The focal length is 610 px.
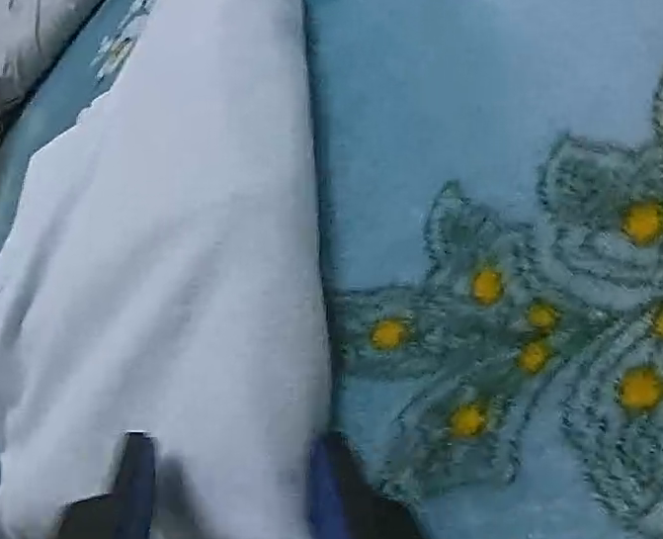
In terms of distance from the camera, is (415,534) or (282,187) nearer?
(415,534)

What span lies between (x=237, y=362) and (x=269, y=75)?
0.085 meters

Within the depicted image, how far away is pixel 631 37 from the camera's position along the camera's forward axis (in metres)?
0.107

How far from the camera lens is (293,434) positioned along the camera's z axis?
0.120 m

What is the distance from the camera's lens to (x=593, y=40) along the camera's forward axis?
114mm

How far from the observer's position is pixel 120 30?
43.4cm

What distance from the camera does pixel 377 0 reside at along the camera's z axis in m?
0.178

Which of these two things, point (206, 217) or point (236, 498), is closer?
point (236, 498)

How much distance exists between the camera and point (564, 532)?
0.088 metres

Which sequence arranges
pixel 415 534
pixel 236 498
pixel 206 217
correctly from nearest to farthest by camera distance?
1. pixel 415 534
2. pixel 236 498
3. pixel 206 217

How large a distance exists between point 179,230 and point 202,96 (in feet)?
0.142

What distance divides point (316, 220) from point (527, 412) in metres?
0.072

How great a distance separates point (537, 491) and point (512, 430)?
0.012 metres

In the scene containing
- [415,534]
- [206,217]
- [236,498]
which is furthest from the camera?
[206,217]

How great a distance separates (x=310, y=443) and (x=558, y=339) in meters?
0.053

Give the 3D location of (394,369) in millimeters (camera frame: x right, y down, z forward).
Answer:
(13, 20, 125)

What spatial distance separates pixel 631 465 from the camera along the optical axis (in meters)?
0.084

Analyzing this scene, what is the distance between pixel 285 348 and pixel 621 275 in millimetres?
69

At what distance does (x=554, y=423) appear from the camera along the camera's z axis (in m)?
0.096

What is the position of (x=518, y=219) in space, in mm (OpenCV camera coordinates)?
(37, -10, 116)

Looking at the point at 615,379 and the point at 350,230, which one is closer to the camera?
the point at 615,379

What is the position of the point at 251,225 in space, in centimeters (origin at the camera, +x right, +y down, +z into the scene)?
(-1.8, -1.0, 13.9)

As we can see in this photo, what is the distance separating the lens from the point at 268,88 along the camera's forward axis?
16.3 cm
